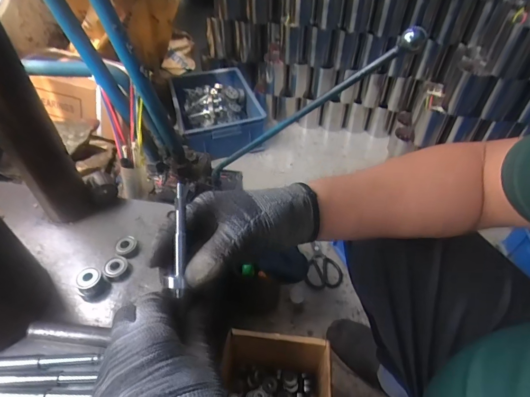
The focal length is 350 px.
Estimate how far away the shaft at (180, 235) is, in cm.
31.3
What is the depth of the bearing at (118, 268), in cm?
45.8
